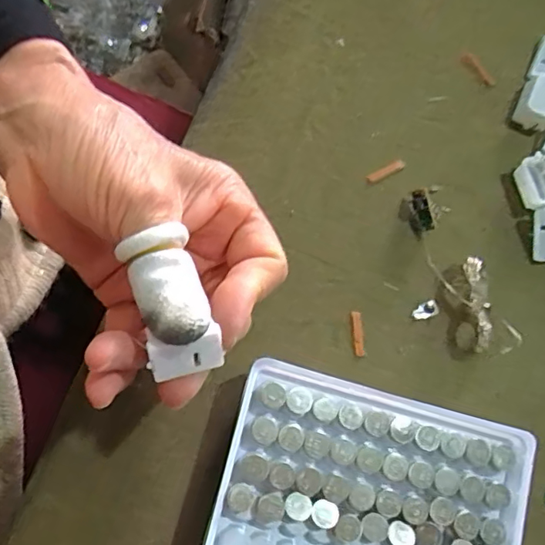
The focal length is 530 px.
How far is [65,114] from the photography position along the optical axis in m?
0.191

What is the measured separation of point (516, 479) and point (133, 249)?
19.3cm

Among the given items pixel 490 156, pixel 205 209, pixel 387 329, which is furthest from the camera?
pixel 490 156

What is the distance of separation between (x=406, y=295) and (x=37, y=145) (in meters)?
0.188

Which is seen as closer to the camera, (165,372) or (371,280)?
(165,372)

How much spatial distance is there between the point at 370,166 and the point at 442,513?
17.3cm

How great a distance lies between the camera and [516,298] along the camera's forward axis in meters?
0.290

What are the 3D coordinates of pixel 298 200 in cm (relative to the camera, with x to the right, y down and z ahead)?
(1.3, -3.7, 28.4)

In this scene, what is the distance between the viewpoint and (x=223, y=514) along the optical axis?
0.726 feet

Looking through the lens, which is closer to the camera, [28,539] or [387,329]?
[28,539]

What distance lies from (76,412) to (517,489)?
0.664 ft

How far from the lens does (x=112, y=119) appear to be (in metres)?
0.194

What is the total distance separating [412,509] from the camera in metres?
0.227

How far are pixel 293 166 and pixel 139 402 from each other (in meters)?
0.146

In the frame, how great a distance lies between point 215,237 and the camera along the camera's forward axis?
0.216 m

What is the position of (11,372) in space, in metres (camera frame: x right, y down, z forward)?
(-0.143, 0.054, 0.274)

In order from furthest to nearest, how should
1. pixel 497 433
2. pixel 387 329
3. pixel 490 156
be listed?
pixel 490 156 → pixel 387 329 → pixel 497 433

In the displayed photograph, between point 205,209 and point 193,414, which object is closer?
point 205,209

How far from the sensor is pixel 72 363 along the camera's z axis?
35.1 cm

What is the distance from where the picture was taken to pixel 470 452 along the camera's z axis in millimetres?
239

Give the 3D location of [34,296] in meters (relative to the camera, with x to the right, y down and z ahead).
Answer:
(-0.136, 0.013, 0.290)

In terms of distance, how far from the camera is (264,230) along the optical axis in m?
0.215

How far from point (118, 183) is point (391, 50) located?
0.670ft
